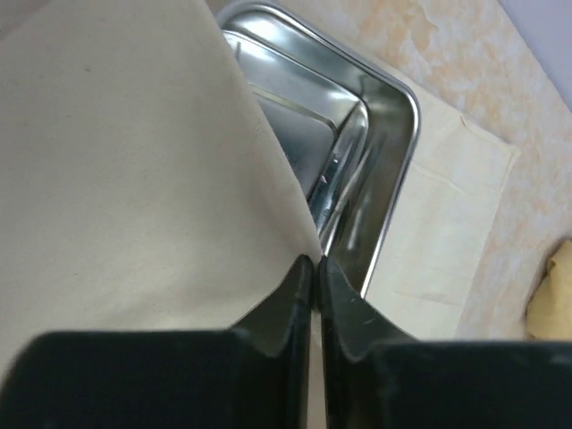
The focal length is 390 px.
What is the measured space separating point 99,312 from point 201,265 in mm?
56

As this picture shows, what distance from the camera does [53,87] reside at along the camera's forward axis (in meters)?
0.18

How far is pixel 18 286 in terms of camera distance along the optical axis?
191 mm

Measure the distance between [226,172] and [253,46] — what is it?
0.276 feet

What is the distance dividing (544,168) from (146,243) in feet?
1.70

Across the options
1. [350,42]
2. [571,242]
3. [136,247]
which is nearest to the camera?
[136,247]

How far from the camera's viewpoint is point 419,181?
353mm

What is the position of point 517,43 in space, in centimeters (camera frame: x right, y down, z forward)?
(24.2, -18.0, 38.4)

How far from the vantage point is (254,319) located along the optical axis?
0.09m

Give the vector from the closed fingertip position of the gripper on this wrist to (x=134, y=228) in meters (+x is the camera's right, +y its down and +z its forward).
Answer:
(-0.090, -0.012, 0.059)

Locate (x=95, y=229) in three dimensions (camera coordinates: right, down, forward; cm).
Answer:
(-9.5, 0.7, 20.0)

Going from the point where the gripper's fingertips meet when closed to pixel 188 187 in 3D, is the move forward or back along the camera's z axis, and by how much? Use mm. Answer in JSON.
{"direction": "forward", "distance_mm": 62}

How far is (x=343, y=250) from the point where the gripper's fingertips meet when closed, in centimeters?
15.7

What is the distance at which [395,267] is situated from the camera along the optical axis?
36.7 centimetres

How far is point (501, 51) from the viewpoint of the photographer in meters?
0.37

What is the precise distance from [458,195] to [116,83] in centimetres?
33.7

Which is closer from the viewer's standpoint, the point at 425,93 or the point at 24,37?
the point at 24,37

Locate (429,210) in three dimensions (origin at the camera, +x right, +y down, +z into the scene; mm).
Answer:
(142, -4, 373)

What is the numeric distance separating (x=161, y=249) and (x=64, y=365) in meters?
0.19

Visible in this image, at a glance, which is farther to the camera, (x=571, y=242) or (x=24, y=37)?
(x=571, y=242)

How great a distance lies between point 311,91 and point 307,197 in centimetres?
7.5

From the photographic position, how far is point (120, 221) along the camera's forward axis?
204 mm

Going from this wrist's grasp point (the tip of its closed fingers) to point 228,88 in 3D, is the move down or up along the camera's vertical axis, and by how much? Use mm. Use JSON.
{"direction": "up", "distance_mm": 82}

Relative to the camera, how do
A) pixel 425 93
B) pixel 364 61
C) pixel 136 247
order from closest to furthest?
pixel 136 247, pixel 364 61, pixel 425 93

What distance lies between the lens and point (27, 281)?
0.631ft

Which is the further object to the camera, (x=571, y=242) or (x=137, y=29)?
(x=571, y=242)

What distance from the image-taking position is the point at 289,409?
5.8 cm
